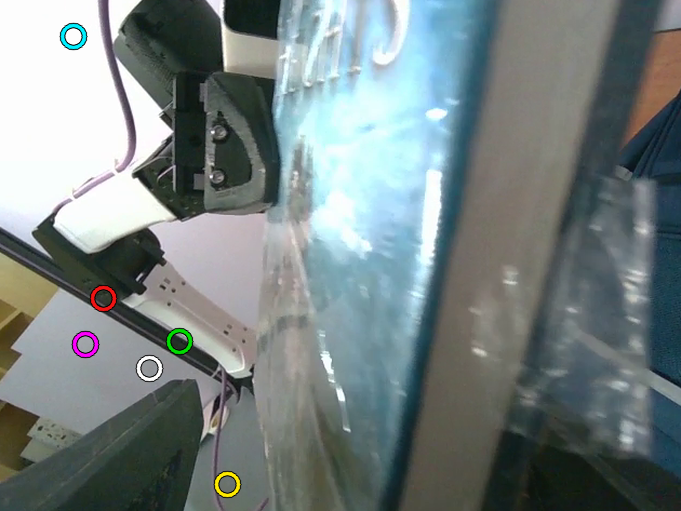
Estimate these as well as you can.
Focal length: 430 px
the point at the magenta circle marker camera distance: 93.1 centimeters
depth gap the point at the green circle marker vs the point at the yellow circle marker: 21.0 centimeters
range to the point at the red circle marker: 49.6 centimeters
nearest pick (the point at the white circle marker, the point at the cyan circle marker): the point at the cyan circle marker
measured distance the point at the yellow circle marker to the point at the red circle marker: 44.9 centimeters
